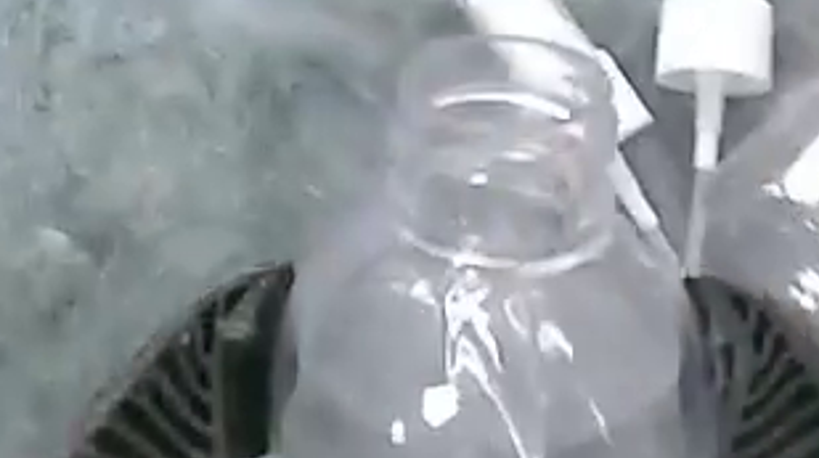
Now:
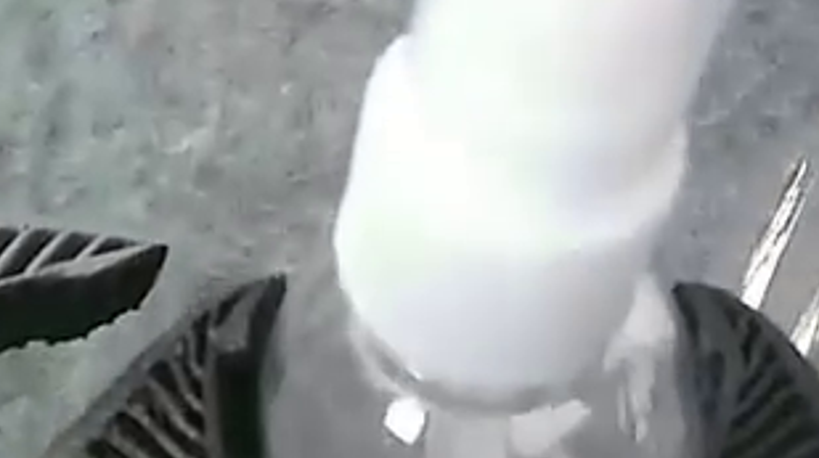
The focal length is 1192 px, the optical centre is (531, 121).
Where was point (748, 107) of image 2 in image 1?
out of view
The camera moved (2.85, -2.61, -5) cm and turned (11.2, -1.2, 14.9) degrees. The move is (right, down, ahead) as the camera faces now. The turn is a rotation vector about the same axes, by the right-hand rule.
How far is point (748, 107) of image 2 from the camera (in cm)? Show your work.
Same point in image 1: out of view, so can't triangulate
Depth ≈ 35.8 cm
